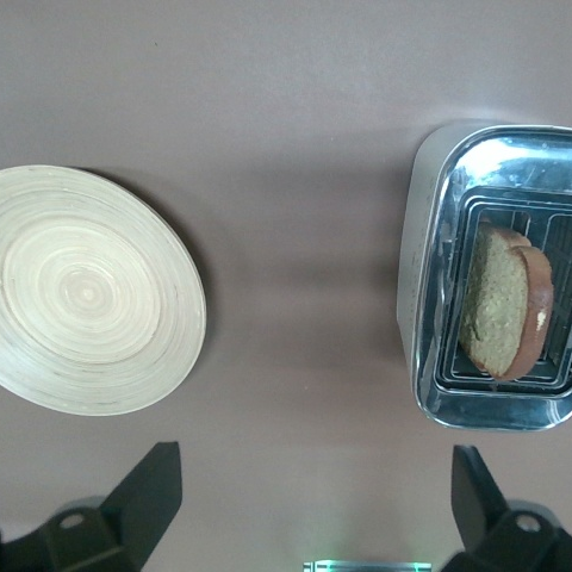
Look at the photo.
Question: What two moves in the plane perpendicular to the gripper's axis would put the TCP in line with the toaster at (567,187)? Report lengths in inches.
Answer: Right 6.5 inches / up 4.4 inches.

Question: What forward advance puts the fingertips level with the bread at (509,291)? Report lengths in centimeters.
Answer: 16.4 centimeters.

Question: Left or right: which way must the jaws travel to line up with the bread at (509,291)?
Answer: Right.

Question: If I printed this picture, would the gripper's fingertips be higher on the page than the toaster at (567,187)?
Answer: No.

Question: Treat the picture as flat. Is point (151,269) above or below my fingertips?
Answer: Above.

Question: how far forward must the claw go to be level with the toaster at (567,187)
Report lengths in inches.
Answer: 6.8 inches.

